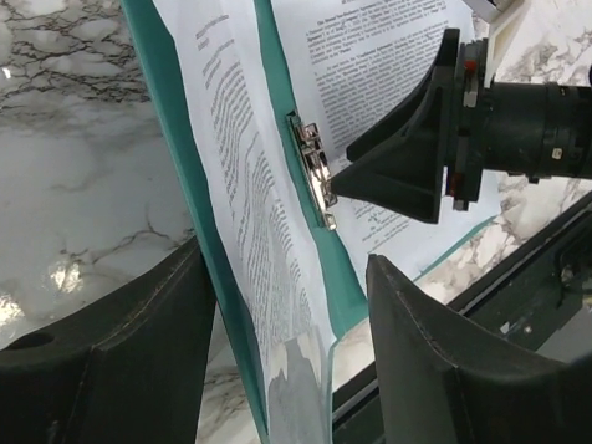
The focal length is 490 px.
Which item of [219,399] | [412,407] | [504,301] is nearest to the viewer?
[412,407]

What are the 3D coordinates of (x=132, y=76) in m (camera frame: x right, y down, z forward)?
(-0.100, -0.089, 0.299)

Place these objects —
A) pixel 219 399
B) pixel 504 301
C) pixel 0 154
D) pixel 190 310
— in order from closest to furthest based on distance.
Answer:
pixel 190 310 → pixel 0 154 → pixel 219 399 → pixel 504 301

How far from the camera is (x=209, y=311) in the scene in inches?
4.81

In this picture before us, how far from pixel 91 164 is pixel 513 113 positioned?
25.2 cm

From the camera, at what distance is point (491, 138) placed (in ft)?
0.935

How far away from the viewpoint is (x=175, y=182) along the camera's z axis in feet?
1.069

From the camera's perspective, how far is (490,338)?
82mm

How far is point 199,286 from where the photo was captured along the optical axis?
115 millimetres

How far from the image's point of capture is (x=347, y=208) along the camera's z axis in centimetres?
40.9

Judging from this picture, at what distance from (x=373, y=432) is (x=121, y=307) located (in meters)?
0.437

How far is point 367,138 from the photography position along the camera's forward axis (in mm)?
366

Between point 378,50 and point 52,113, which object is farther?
point 378,50

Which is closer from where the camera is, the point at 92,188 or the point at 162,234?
the point at 92,188

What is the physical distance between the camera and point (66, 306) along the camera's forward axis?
302mm

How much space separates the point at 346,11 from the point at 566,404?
38.5cm

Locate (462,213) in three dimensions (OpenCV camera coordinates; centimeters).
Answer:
(17.1, -0.9, 49.4)

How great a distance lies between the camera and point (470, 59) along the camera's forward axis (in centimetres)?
28.1

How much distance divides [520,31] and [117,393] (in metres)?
0.560

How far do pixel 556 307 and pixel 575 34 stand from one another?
0.353m

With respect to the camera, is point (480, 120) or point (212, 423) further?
point (212, 423)

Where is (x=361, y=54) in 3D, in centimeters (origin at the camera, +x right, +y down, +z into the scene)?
(5.3, -13.7, 39.1)
